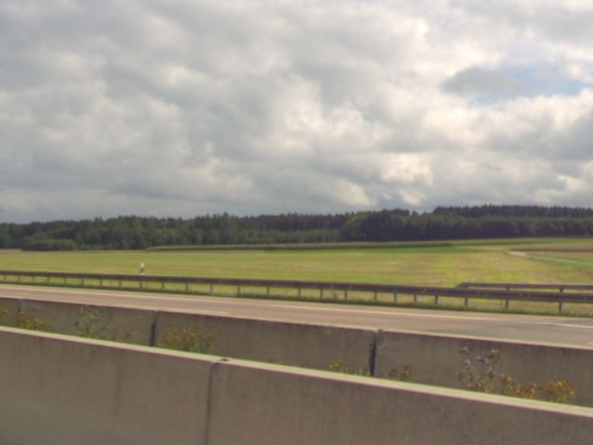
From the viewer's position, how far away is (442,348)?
13.7 metres

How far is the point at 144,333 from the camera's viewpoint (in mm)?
9866

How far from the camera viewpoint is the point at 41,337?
1033cm

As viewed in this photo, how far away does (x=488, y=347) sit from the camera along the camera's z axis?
1404 cm

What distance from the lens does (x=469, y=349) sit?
13538 mm

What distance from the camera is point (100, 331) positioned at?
10.4m

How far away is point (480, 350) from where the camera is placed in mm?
13327

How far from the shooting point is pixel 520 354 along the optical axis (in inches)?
507

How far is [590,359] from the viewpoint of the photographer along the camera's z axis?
1199 centimetres

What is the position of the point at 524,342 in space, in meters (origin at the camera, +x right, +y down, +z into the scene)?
(4.21, 2.16, 15.12)
